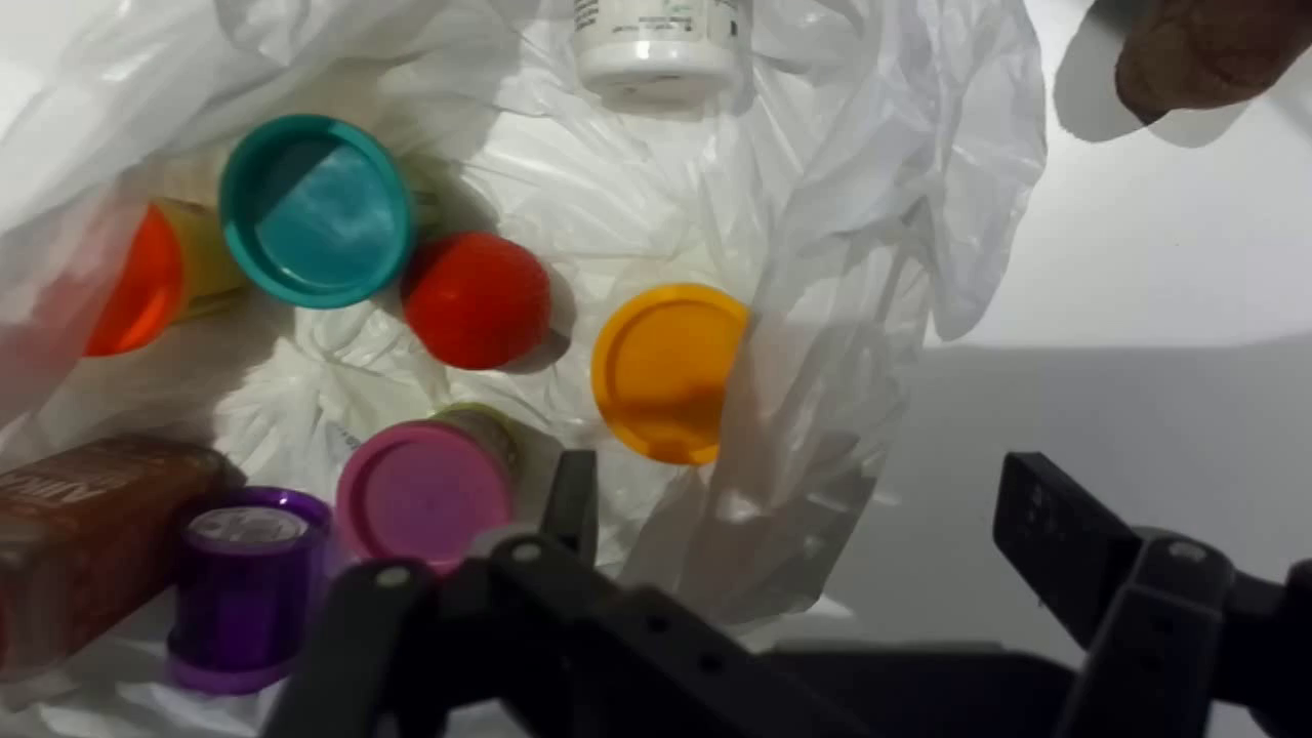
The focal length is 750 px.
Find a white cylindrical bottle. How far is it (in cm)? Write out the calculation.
Pixel: (653, 44)
Edge pixels: (575, 51), (737, 51)
Size in pixels = 737 − 575 = 162 px
True size ≈ 4.6 cm
Depth = focal length × true size ÷ size in pixels = 750 × 4.6 ÷ 162 = 21.3 cm
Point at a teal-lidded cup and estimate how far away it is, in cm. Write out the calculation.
Pixel: (316, 206)
Edge pixels: (270, 120), (360, 301)
Size in pixels = √((360 − 270)² + (301 − 120)²) = 202 px
True size ≈ 5.1 cm
Depth = focal length × true size ÷ size in pixels = 750 × 5.1 ÷ 202 = 18.9 cm
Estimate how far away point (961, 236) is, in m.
0.240
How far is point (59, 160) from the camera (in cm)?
17.9
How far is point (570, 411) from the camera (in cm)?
26.0
